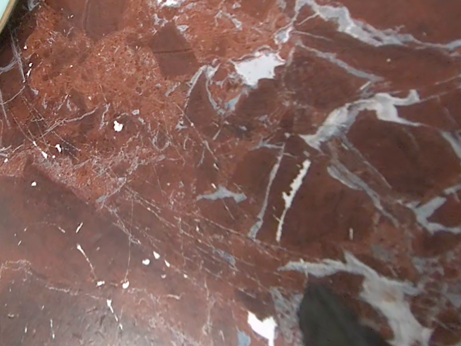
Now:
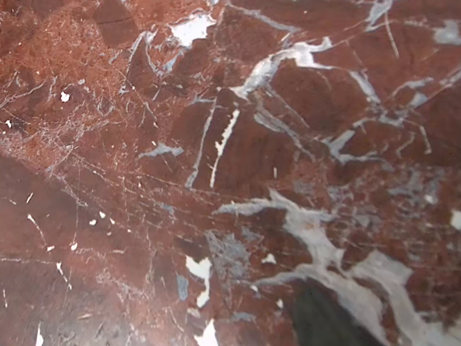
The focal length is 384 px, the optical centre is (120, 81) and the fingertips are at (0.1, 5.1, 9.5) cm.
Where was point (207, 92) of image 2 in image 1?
[274, 137]
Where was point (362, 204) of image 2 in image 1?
[454, 281]
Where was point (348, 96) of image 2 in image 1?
[438, 158]
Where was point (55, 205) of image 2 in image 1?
[106, 238]
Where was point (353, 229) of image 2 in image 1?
[443, 307]
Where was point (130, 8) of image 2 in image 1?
[189, 39]
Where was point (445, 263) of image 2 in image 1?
out of view
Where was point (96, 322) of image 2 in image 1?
out of view
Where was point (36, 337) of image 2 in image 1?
out of view
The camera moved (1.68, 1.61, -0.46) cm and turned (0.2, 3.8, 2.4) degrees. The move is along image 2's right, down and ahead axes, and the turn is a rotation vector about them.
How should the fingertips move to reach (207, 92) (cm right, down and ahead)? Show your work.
In image 1: (274, 137)
Lens distortion: small
With the camera's turn undone = (274, 137) rotated by (-0.2, -3.8, -2.4) degrees = (247, 131)
Shift in x = 247 - 207 = 40 px
Pixels from centre = 247 - 120 = 127 px
Depth = (focal length × move right - pixels from centre × move ahead) / shift = (384 × 1.68 - 127 × (-0.46)) / 40 = (645.12 - (-58.42)) / 40 = 703.54 / 40 = 17.6 cm
Right of the camera = (x - centre x) × depth / focal length = (207 - 120) × 17.6 / 384 = 4.0 cm
Down from the camera = (y - centre y) × depth / focal length = (92 - 81) × 17.6 / 384 = 0.5 cm
Offset = (right, down, depth) - fingertips = (4.0, 0.5, 17.6) - (0.1, 5.1, 9.5) = (3.9, -4.6, 8.1) cm
Between the fingers? no
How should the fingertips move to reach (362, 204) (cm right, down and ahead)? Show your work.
In image 1: (454, 281)
Lens distortion: small
With the camera's turn undone = (454, 281) rotated by (-0.2, -3.8, -2.4) degrees = (420, 259)
Shift in x = 420 - 362 = 58 px
Pixels from centre = 420 - 120 = 300 px
Depth = (focal length × move right - pixels from centre × move ahead) / shift = (384 × 1.68 - 300 × (-0.46)) / 58 = (645.12 - (-138)) / 58 = 783.12 / 58 = 13.5 cm
Right of the camera ≈ 8.5 cm
Down from the camera ≈ 4.0 cm
Offset = (right, down, depth) - fingertips = (8.5, 4.0, 13.5) - (0.1, 5.1, 9.5) = (8.4, -1.1, 4.0) cm
Between the fingers? no
